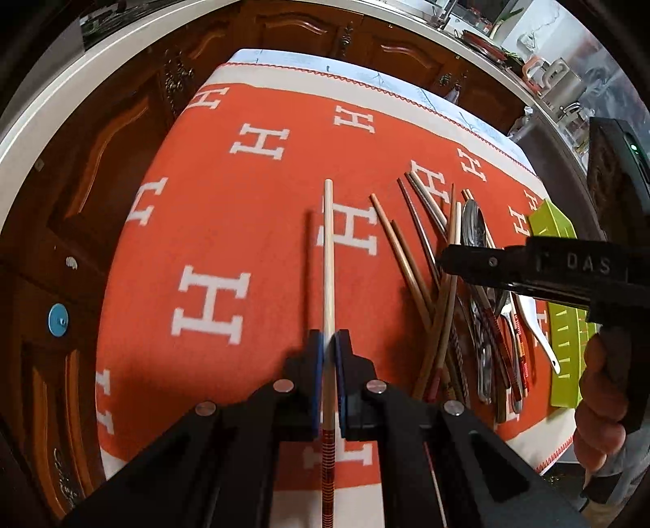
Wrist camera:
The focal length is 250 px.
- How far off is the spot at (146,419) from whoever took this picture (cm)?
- I'd estimate 10.7 centimeters.
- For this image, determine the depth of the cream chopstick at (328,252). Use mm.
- Looks like 144 millimeters.
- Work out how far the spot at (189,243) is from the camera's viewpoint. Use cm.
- 15.2 centimeters, roughly.
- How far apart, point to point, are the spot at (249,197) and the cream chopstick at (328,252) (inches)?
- About 3.2 inches.
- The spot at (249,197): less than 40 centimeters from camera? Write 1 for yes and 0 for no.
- 1
